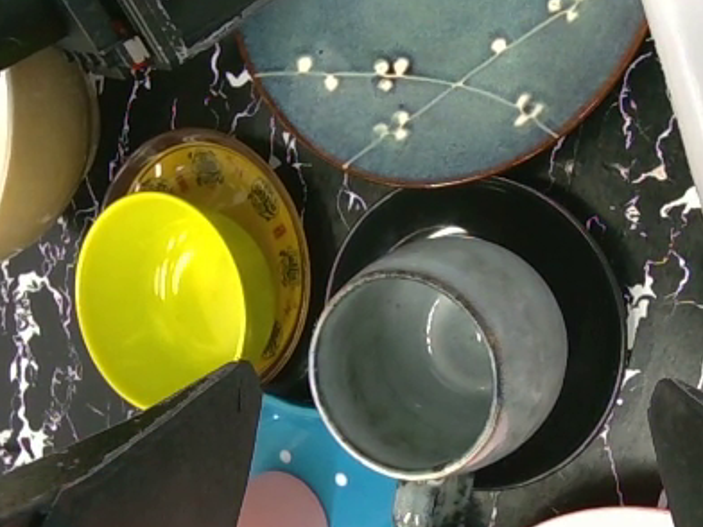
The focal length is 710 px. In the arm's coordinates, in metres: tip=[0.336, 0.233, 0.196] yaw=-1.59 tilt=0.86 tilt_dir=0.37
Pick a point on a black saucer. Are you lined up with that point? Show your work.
Black saucer: at (574, 312)
Where the gripper would land if it went straight down: (609, 312)
Gap right in the picture ~ -0.015 m
Gap up in the picture ~ 0.000 m
Picture right, in the arm's axes = (cos(yaw), sin(yaw)) = (cos(-1.59), sin(-1.59)) = (-0.019, -1.000)
Picture up, in the arm's axes = (-sin(yaw), cos(yaw)) = (1.000, -0.019)
Move = gap right * picture right + gap up * picture up = -0.015 * (-0.019, -1.000) + 0.000 * (1.000, -0.019) = (0.000, 0.015) m
New position = tip + move = (0.336, 0.233) + (0.000, 0.015) = (0.336, 0.248) m
Distance to move = sqrt(0.000**2 + 0.015**2) = 0.015 m
Lined up (within 0.02 m)? 0.015 < 0.02, so yes
